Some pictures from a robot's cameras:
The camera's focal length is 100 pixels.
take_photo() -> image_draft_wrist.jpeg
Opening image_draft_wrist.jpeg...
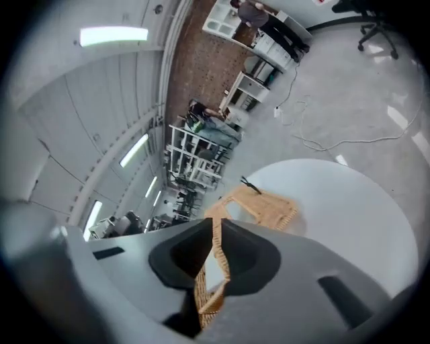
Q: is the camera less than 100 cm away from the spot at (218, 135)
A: no
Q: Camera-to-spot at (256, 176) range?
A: That's 25 cm.
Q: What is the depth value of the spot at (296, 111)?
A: Roughly 94 cm from the viewpoint.
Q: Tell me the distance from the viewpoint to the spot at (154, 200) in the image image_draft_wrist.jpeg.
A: The camera is 505 cm from the spot at (154, 200) in the image image_draft_wrist.jpeg.
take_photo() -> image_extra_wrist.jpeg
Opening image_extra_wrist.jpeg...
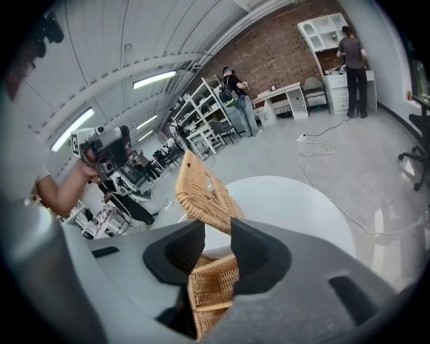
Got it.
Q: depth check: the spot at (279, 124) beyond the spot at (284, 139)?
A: yes
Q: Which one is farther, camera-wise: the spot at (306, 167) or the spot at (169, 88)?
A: The spot at (169, 88) is further away.
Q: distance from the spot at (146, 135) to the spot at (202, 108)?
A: approx 365 cm
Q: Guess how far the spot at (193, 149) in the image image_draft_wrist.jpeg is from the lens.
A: Estimated at 378 cm.
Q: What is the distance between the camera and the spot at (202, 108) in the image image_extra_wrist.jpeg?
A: Roughly 348 cm from the viewpoint.
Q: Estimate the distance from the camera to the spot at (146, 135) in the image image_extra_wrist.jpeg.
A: About 486 cm.
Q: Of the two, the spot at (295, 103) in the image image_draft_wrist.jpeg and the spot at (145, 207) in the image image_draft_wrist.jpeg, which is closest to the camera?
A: The spot at (295, 103) in the image image_draft_wrist.jpeg, by the look of it.
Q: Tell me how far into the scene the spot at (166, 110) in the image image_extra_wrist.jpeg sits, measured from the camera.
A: Its depth is about 509 cm.
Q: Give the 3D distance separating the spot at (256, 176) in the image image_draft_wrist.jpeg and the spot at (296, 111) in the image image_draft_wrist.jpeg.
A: Straight line: 133 cm.
